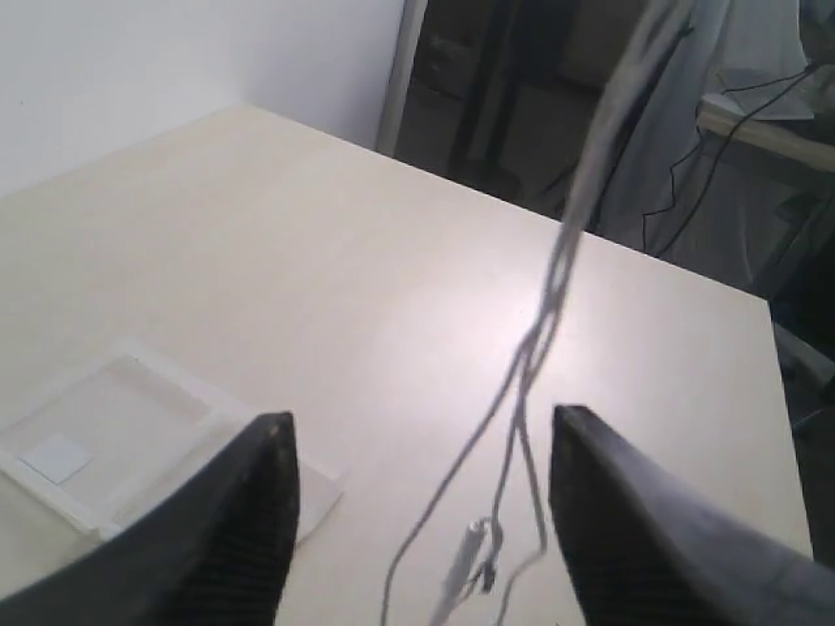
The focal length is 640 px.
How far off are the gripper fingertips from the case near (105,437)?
About 321 millimetres from the case near (105,437).

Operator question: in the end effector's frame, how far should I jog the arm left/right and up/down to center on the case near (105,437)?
It's 182 millimetres left and 145 millimetres down.

